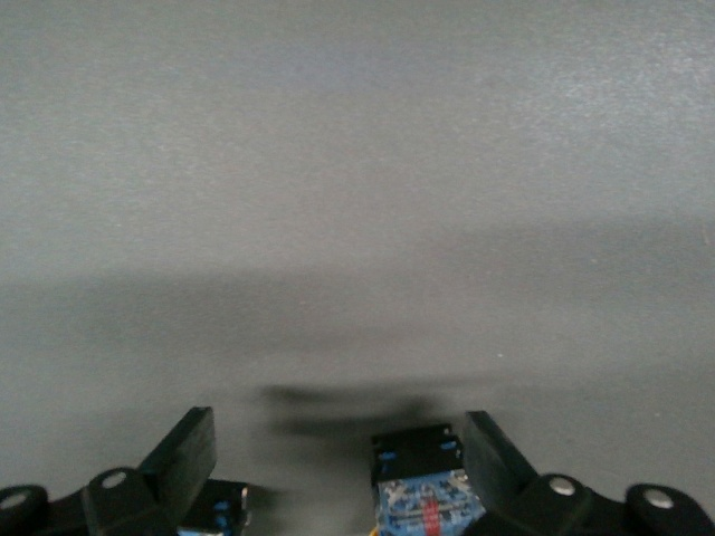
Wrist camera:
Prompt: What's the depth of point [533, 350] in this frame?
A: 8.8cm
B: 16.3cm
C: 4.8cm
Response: B

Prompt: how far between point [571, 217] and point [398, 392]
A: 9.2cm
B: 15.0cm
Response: A

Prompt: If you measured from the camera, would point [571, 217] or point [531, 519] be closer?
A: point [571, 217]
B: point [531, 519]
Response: B

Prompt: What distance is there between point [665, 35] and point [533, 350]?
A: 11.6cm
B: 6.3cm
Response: A

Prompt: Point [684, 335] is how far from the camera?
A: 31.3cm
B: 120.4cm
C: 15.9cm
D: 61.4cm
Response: C

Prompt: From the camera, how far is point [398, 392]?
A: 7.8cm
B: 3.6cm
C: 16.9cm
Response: C

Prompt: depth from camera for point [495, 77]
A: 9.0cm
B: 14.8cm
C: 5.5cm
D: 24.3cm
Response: B

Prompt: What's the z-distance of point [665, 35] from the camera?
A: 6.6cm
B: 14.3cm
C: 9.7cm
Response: B

